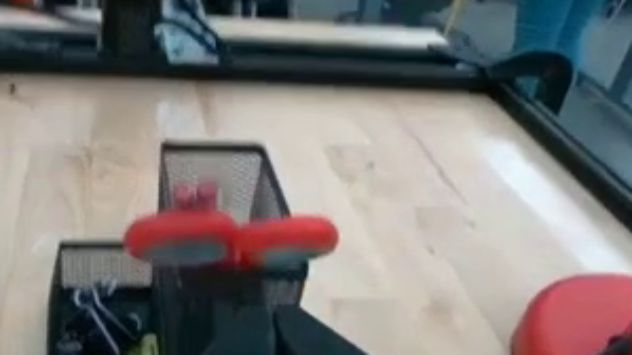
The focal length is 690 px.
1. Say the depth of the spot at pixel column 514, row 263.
18.9 inches
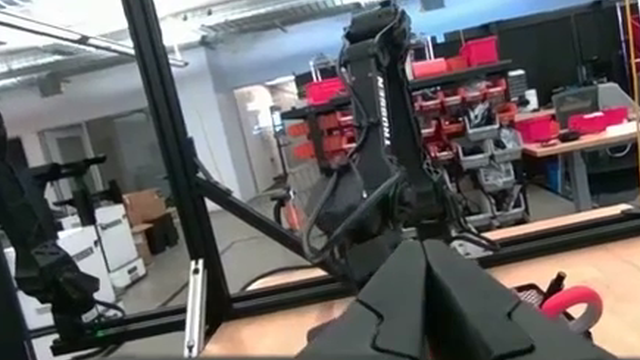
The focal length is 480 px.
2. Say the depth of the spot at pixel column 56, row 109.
191.8 inches
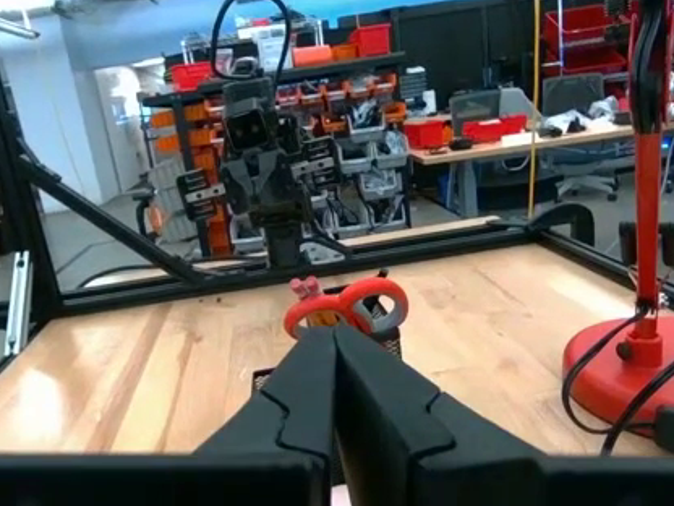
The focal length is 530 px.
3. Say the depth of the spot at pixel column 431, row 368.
19.1 inches
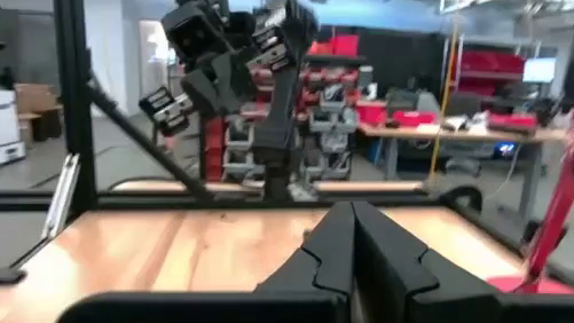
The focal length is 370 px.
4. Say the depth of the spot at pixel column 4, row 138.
132.8 inches
